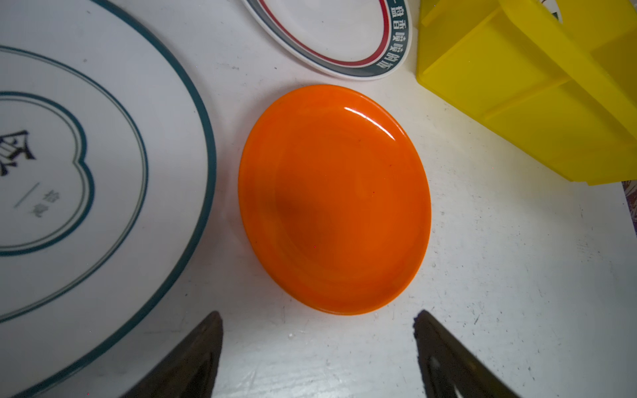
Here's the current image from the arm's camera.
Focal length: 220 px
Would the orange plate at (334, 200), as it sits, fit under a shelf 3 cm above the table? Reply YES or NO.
YES
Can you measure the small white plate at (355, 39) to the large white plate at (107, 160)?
20.8 cm
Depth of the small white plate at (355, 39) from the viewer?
20.8 cm
